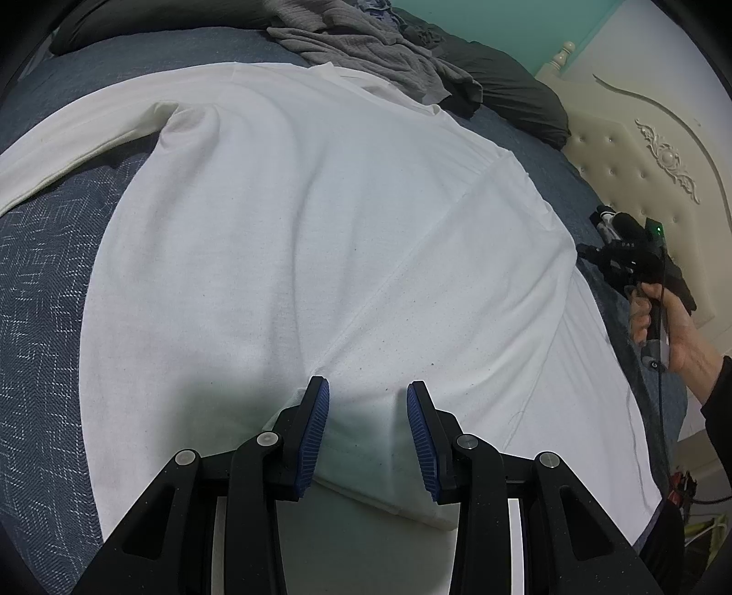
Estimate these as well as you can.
What is the Euclidean distance between point (469, 303) and point (238, 215) (centimeters)? Number only.
13.5
When you look at this picture and think about how far things are from the camera, which would you say is nearer, point (238, 215) or point (561, 217)?
point (238, 215)
Find the distance between point (163, 213) and the camera. Answer in centimeters. Number only.
10.0
Can you tell how far point (564, 340) is from the camera (centimeters)? Number only.
19.9
What distance is point (469, 303) from the camera at (centimeters)? Number only.
16.0
Is the camera closer to point (216, 101) than to point (208, 341)? Return a boolean.
false
